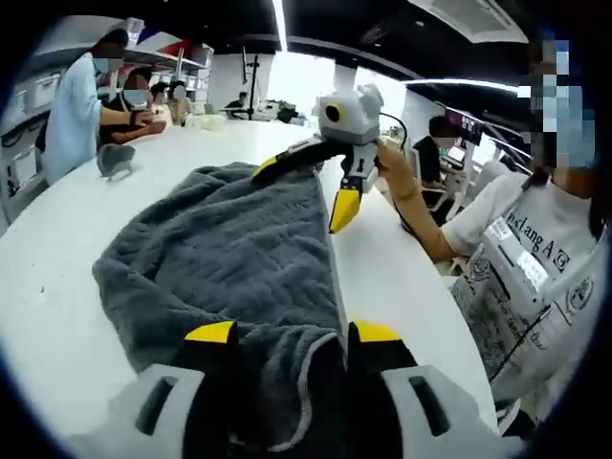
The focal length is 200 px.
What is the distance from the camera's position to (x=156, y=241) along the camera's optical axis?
203 millimetres

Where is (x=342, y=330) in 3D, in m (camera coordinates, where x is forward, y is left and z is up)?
(0.164, -0.038, -0.089)

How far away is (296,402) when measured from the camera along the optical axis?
101 millimetres

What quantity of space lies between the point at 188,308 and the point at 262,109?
355.6 centimetres

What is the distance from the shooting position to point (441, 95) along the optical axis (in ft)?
12.72

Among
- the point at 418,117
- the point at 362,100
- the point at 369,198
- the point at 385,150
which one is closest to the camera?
the point at 362,100

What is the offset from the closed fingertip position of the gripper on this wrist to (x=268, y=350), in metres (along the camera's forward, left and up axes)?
(0.002, 0.021, -0.036)

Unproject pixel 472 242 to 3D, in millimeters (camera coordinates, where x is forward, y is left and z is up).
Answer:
(286, -337, -21)

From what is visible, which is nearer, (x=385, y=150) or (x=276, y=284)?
(x=276, y=284)

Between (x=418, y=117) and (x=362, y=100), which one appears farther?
(x=418, y=117)

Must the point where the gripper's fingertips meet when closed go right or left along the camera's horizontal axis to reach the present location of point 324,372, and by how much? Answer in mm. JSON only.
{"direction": "right", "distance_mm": 20}

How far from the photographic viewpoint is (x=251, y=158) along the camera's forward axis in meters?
0.56

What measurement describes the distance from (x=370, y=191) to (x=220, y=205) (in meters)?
0.37

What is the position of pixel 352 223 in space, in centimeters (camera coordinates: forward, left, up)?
(33.5, -8.8, 1.4)

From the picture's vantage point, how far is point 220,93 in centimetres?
404.2

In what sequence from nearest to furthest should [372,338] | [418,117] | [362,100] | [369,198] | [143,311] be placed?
[372,338], [143,311], [362,100], [369,198], [418,117]

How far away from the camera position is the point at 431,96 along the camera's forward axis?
4.20 meters

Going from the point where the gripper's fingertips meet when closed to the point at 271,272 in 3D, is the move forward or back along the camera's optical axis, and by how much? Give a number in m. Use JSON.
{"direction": "forward", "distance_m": 0.085}

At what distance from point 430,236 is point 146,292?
1.454 ft

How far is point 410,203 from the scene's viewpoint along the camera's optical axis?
0.31 meters

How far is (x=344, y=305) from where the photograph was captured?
196 mm

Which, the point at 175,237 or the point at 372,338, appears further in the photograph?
the point at 175,237

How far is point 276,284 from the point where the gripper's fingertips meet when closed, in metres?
0.07

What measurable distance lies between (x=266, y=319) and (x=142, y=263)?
155 mm

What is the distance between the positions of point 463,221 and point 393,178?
0.19 m

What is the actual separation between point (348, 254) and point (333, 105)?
0.19 m

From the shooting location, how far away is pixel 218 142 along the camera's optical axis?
2.347ft
